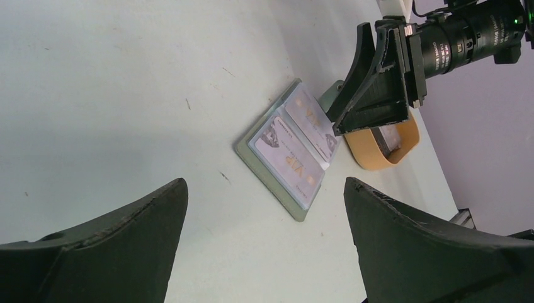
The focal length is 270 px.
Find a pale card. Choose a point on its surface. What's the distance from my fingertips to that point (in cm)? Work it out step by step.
Where the fingertips would meet: pixel (265, 184), depth: about 14.9 cm
Pale card: pixel (279, 145), depth: about 28.2 cm
Ahead = object depth - fingertip depth = 28.2 - 14.9 = 13.3 cm
Right of the fingertips: about 1.3 cm
Down from the fingertips: about -2.5 cm
Straight-line distance = sqrt(ahead^2 + right^2 + down^2) = sqrt(13.3^2 + 1.3^2 + (-2.5)^2) = 13.6 cm
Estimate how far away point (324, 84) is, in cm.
40.4
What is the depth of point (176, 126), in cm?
22.3
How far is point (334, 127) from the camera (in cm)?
31.4
